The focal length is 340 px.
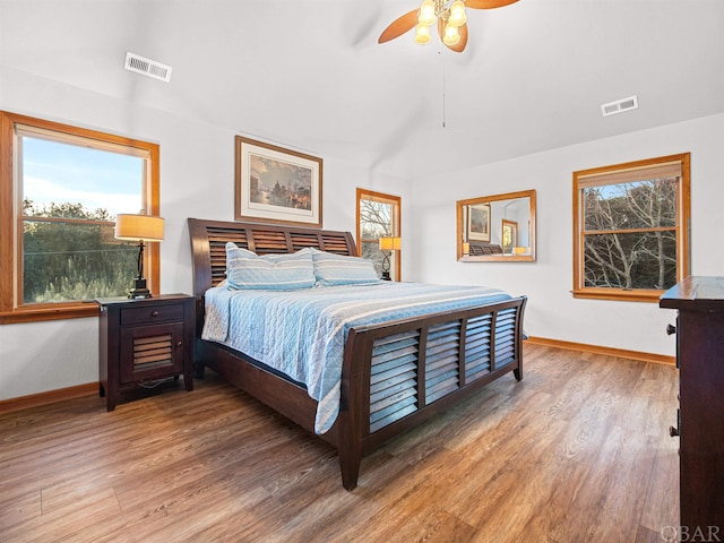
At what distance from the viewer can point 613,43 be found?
3006mm

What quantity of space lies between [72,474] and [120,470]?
0.75 feet

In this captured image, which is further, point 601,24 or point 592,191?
point 592,191

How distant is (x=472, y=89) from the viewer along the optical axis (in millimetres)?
3805

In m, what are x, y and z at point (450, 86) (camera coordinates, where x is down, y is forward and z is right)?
(-2.08, 3.81, 1.00)

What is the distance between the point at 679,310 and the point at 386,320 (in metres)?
1.20

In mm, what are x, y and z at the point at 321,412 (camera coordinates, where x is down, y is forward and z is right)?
(689, 1659, -197)

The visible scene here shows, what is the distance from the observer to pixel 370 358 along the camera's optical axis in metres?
1.74

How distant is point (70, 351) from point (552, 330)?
5221mm

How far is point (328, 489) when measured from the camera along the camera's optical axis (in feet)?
5.45

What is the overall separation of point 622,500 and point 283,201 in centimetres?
396

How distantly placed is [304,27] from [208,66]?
91 cm

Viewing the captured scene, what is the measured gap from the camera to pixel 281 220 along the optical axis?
423 centimetres

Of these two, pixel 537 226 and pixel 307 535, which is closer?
pixel 307 535

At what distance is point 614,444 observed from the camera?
206cm

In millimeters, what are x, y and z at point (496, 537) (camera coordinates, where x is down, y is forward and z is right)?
(1073, 1365, 540)

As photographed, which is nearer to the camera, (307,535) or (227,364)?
(307,535)

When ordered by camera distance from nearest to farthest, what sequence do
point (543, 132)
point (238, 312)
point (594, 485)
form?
point (594, 485) → point (238, 312) → point (543, 132)

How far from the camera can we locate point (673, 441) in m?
2.06

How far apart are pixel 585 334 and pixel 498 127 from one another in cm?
280

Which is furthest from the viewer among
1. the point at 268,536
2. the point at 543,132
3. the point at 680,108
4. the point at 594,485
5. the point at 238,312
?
the point at 543,132

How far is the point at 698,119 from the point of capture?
350 centimetres

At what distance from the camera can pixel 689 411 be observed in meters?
1.01
